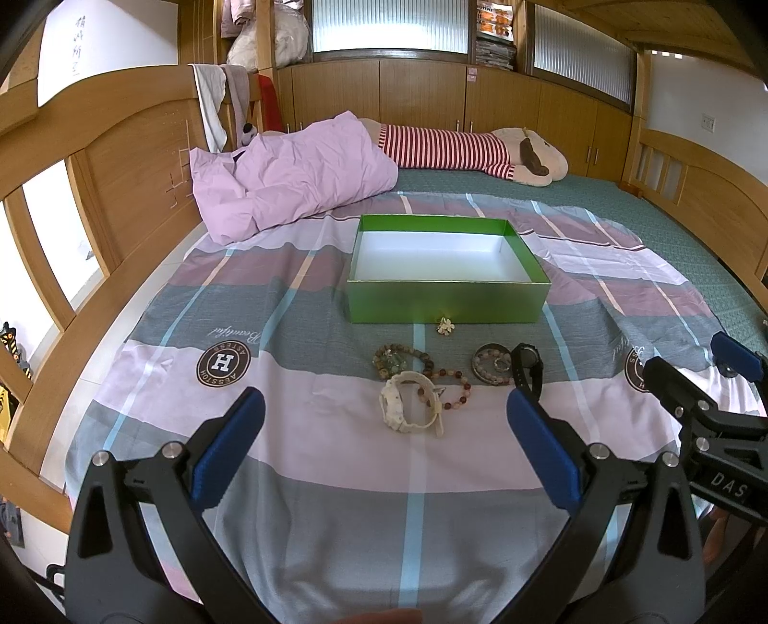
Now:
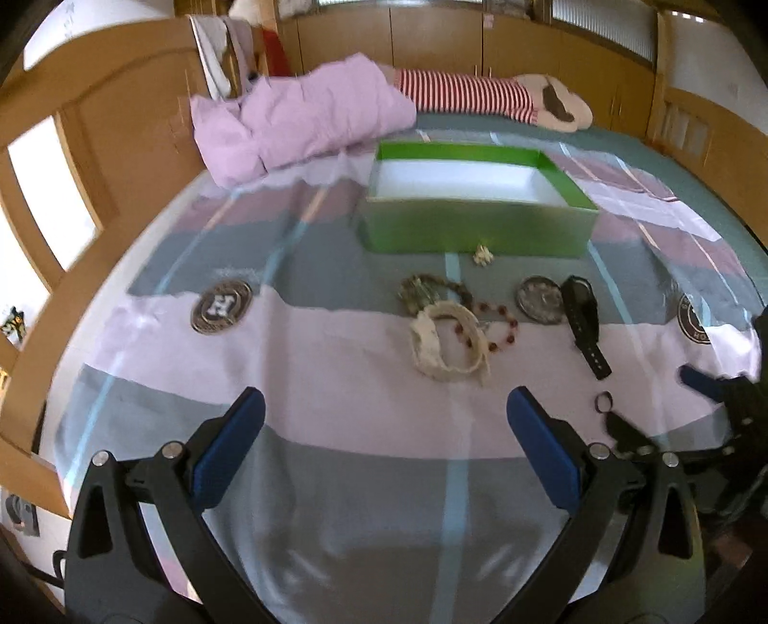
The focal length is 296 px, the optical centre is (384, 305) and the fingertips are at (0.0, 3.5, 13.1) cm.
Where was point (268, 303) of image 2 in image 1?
[264, 364]
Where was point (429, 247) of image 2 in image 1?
[400, 318]
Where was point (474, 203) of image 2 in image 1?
[439, 282]
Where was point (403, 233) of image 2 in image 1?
[378, 306]
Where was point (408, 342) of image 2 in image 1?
[379, 402]
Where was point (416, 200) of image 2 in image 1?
[390, 281]
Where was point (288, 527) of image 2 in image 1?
[286, 544]
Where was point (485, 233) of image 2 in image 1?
[448, 306]
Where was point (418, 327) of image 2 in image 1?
[386, 393]
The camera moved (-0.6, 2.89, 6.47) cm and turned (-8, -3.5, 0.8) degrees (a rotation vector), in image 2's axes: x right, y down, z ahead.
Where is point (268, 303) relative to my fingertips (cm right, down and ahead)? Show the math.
Match in image 1: (264, 364)
Lens distortion: too large to triangulate
Depth: about 27.1 cm
Right of the camera: about -11.2 cm
Down from the camera: about -0.2 cm
Offset = (right, down, depth) - fingertips = (-11.2, -0.2, 27.1) - (0.0, 3.5, 13.1) = (-11.2, -3.7, 14.0) cm
Between the fingers? no
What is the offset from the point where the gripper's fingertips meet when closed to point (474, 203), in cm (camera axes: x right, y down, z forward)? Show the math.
Match in image 1: (439, 282)
Lens distortion: too large to triangulate
Depth: about 27.9 cm
Right of the camera: about 9.2 cm
Down from the camera: about -10.4 cm
Offset = (right, down, depth) - fingertips = (9.2, -10.4, 27.9) - (0.0, 3.5, 13.1) = (9.2, -13.9, 14.8) cm
Between the fingers? no
